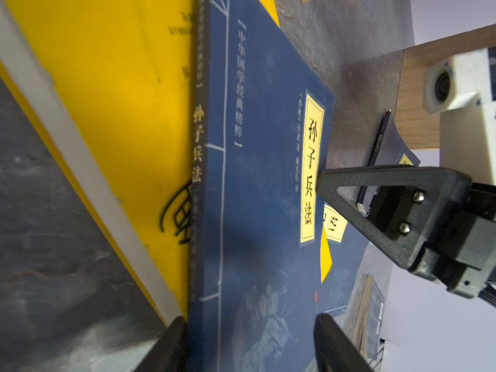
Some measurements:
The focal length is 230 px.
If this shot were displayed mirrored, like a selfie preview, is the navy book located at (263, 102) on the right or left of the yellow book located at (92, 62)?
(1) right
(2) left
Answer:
(2) left
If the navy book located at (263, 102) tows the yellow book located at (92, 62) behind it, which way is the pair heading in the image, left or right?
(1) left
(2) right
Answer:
(2) right
